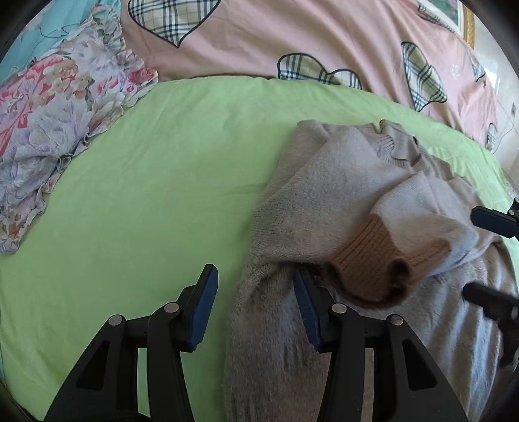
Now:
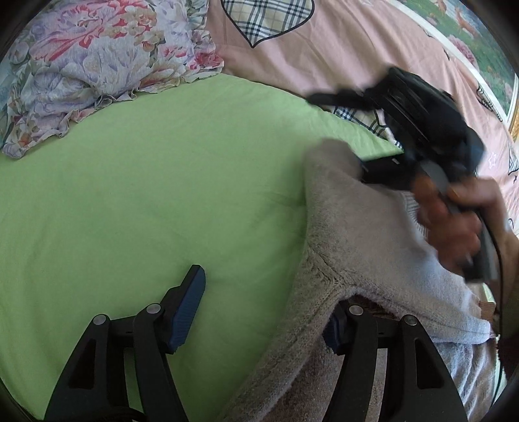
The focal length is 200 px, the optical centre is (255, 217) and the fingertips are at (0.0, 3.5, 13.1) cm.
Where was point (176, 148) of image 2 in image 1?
[142, 179]
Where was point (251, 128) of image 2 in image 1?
[201, 131]
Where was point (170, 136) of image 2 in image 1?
[133, 169]
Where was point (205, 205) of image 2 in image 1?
[185, 221]
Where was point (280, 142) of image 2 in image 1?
[233, 133]
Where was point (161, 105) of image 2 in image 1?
[115, 140]
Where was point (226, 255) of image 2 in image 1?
[216, 256]
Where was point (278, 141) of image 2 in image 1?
[231, 132]
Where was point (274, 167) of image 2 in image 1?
[234, 160]
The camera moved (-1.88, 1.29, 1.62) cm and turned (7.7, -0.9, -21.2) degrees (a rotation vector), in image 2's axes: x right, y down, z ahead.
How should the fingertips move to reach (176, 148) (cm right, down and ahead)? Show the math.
Same point in image 1: (142, 179)
Lens distortion: too large to triangulate
Depth ≈ 17.3 cm
Right of the camera ≈ -7.6 cm
Down from the camera ≈ -6.6 cm
From the fingertips = (right, down, depth) - fingertips = (-7.6, -6.6, 17.3) - (0.0, 3.5, 13.1) = (-7.6, -10.1, 4.2) cm
Would the fingertips close on that exact spot? no
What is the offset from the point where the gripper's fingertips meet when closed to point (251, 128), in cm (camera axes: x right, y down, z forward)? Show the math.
Same point in image 1: (201, 131)
Lens distortion: too large to triangulate
Depth ≈ 22.3 cm
Right of the camera ≈ -0.5 cm
Down from the camera ≈ -10.7 cm
From the fingertips = (right, down, depth) - fingertips = (-0.5, -10.7, 22.3) - (0.0, 3.5, 13.1) = (-0.5, -14.2, 9.2) cm
Would the fingertips close on that exact spot? no
